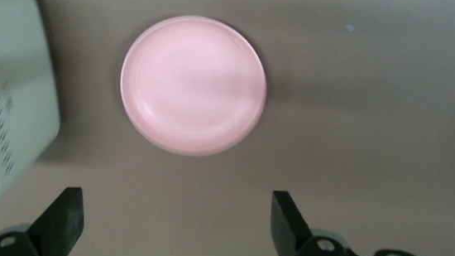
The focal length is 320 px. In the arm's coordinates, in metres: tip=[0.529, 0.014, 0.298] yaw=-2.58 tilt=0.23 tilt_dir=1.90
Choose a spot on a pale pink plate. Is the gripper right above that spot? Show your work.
Pale pink plate: pixel (193, 85)
Spot straight below the gripper: (201, 64)
Gap right in the picture: about -0.012 m
Gap up in the picture: about -0.032 m
Picture right, in the arm's axes = (cos(yaw), sin(yaw)) = (cos(-2.58), sin(-2.58)) = (-0.846, -0.533)
Picture up, in the arm's axes = (-sin(yaw), cos(yaw)) = (0.533, -0.846)
Move = gap right * picture right + gap up * picture up = -0.012 * (-0.846, -0.533) + (-0.032) * (0.533, -0.846) = (-0.007, 0.033) m
Target = tip + move = (0.529, 0.014) + (-0.007, 0.033) = (0.522, 0.047) m
Distance to move = sqrt((-0.007)^2 + 0.033^2) = 0.034 m
Lined up (within 0.02 m)? 0.034 >= 0.02, so no
